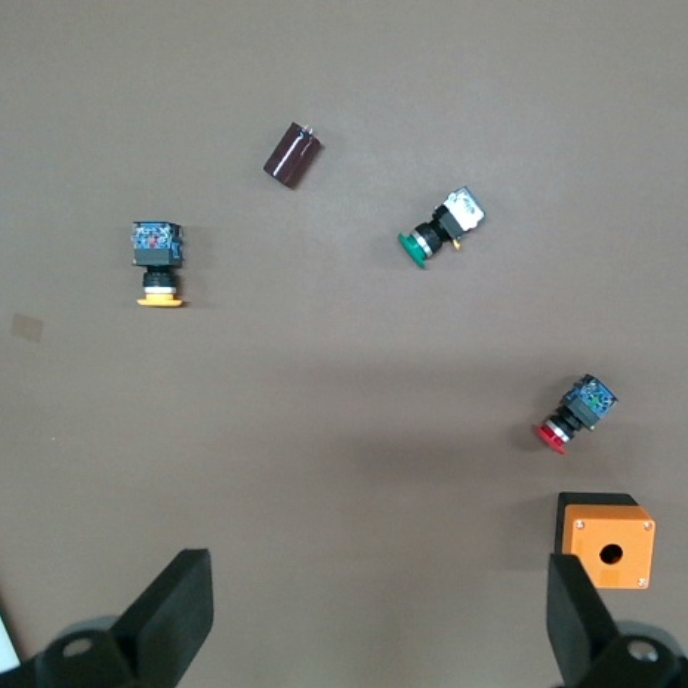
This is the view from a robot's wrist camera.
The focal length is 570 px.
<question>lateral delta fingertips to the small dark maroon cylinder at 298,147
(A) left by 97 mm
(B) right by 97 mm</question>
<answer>A</answer>
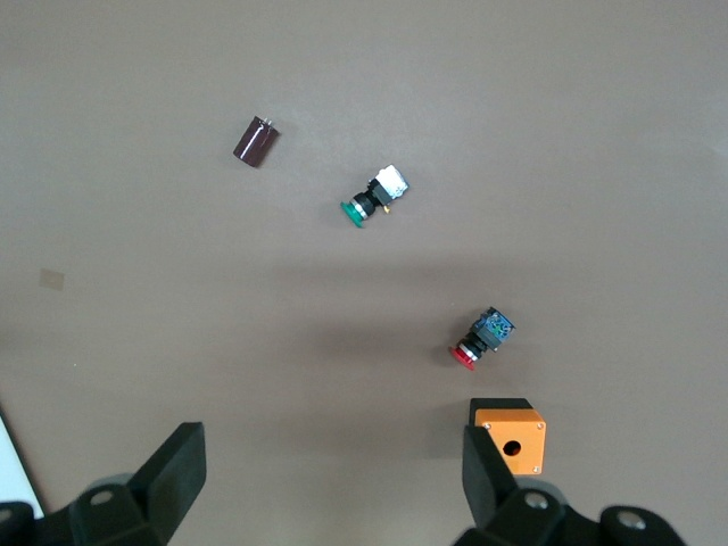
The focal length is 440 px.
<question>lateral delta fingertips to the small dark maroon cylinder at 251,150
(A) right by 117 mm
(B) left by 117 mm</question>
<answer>B</answer>
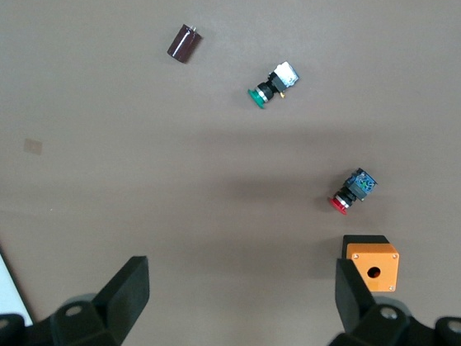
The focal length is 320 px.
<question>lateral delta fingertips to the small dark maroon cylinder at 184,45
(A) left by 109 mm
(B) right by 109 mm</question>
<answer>A</answer>
